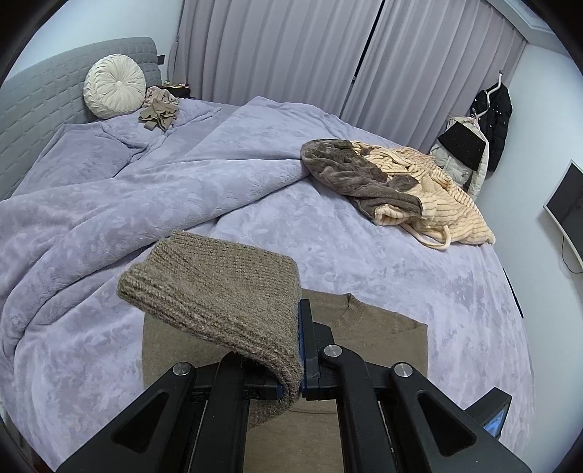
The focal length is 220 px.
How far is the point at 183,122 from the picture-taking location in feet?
2.825

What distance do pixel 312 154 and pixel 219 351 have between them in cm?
63.3

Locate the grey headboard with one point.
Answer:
[32, 95]

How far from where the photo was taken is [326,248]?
48.8 cm

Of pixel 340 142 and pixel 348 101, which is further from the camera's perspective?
pixel 348 101

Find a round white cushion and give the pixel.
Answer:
(114, 85)

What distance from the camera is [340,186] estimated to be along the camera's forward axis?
605 millimetres

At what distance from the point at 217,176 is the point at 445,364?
65.4 centimetres

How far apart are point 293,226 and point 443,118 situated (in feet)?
5.871

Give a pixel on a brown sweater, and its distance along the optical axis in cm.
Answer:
(379, 327), 38.8 cm

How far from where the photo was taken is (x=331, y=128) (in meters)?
1.043

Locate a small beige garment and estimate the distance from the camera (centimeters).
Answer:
(160,110), 71.9 centimeters

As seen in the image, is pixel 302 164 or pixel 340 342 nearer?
pixel 340 342

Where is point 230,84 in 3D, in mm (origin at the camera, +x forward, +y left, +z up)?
(1356, 487, 1273)

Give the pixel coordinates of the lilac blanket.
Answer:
(364,239)

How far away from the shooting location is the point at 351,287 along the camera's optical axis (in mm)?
439

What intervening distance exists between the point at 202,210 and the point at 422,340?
1.703 feet

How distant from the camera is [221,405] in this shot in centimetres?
5.0

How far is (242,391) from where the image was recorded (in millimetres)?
58

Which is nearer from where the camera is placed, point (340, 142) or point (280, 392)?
point (280, 392)

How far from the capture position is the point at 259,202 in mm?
556

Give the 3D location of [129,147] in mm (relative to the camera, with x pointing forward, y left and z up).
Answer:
(601, 601, 371)
